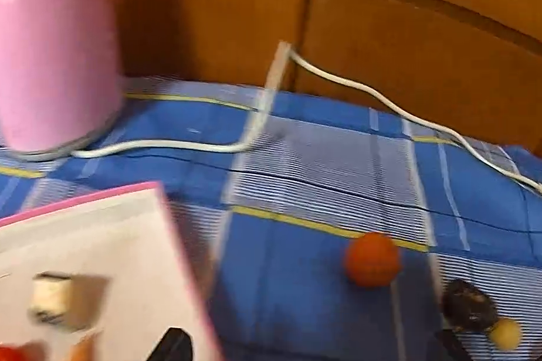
In this photo, the way the orange fruit @ (372, 259) must go, left or right, to reach the pink kettle is left.
Since the pale cube @ (51, 298) won't move, the dark fruit @ (468, 306) must go to the left in the image to meet it.
Pushing the pale cube @ (51, 298) to the orange fruit @ (372, 259) moves it, in depth from the camera, farther
The pink kettle, compared to the small tan ball, appears on the left side in the image.
The pale cube @ (51, 298) is the target; the vertical direction the pink kettle needs to travel in the image is down.
